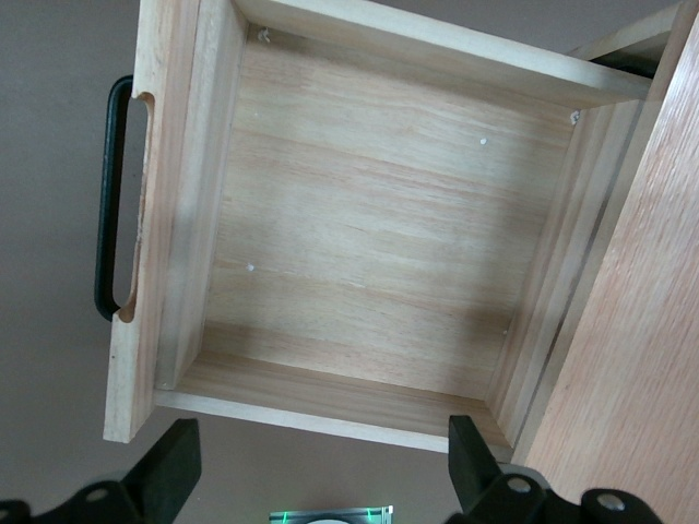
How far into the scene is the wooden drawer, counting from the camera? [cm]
34.4 cm
